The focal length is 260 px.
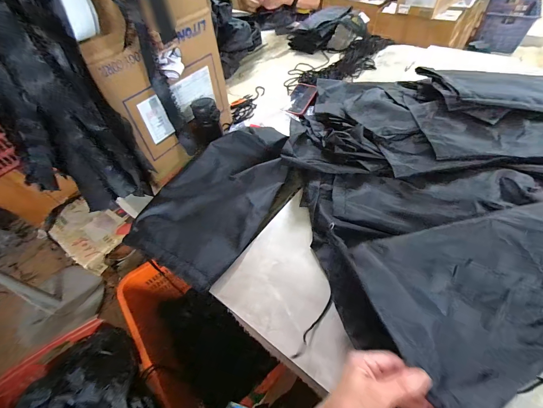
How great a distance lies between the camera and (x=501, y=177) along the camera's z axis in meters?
0.471

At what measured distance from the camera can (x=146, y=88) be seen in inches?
21.58

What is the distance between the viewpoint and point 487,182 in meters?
0.476

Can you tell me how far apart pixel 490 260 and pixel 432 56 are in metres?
0.920

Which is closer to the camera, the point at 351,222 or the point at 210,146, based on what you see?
the point at 351,222

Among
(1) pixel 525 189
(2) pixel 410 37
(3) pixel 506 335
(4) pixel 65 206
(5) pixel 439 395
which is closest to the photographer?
(5) pixel 439 395

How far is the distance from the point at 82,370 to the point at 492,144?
1115 millimetres

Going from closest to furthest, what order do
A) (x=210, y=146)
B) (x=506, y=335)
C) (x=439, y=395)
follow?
(x=439, y=395)
(x=506, y=335)
(x=210, y=146)

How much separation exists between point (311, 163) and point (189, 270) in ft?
1.076

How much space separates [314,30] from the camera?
1.015 m

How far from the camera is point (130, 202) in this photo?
61.1 cm

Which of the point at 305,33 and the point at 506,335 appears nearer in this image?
the point at 506,335

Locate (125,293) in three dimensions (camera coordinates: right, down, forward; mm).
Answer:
(-527, 325, 958)

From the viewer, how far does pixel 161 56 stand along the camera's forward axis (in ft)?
1.787

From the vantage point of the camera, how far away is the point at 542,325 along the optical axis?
379 mm

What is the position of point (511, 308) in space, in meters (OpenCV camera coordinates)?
(0.352, 0.153, 0.389)

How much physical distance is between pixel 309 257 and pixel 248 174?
237 mm

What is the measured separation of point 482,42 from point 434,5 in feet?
2.313

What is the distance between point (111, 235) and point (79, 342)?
35.2 centimetres

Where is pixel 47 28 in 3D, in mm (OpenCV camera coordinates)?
(-334, -260, 393)

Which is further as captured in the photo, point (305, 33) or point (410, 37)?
point (410, 37)

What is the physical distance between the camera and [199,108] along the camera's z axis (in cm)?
64.1

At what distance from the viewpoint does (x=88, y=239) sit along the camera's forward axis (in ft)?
2.927
